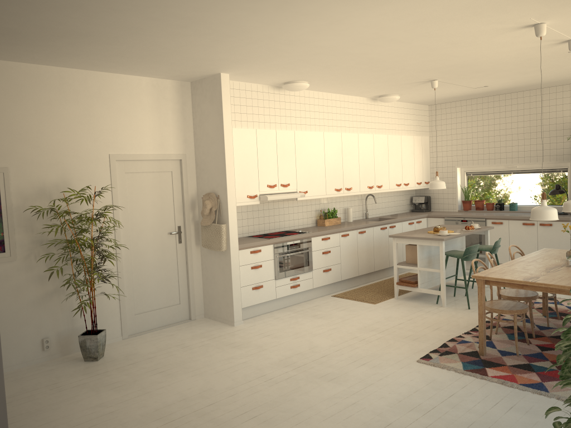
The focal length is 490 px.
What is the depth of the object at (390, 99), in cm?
779.9
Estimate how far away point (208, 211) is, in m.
5.75
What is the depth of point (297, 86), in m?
6.32
